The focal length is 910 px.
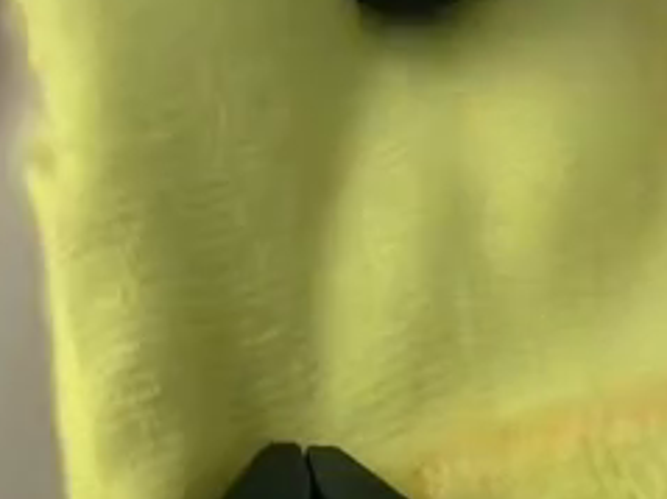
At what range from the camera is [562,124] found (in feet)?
0.48

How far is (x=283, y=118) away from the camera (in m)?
0.14

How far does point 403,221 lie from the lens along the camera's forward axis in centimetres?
13.4

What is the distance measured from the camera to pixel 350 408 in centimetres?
12.0

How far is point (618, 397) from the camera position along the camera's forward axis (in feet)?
0.41

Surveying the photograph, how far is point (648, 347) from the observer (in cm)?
13.2

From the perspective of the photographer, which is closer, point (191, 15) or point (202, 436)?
point (202, 436)

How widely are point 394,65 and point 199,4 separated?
0.106 ft

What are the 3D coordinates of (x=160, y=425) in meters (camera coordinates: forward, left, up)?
(0.111, 0.022, -0.022)

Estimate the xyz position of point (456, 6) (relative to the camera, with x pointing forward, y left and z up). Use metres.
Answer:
(0.157, -0.020, 0.040)

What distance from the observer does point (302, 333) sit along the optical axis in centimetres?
12.4

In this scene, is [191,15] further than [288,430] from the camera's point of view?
Yes

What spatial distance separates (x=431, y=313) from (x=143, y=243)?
4.1cm

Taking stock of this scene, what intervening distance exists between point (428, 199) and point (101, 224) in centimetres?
4.8

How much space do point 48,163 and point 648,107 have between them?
94 mm

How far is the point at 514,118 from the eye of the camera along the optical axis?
0.481ft

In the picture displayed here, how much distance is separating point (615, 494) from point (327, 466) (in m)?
0.04

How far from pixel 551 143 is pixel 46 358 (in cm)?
8.4

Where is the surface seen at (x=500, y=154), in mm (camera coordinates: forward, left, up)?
(143, -25, 14)

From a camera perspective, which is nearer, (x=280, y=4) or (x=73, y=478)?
(x=73, y=478)

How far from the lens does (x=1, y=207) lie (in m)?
0.14
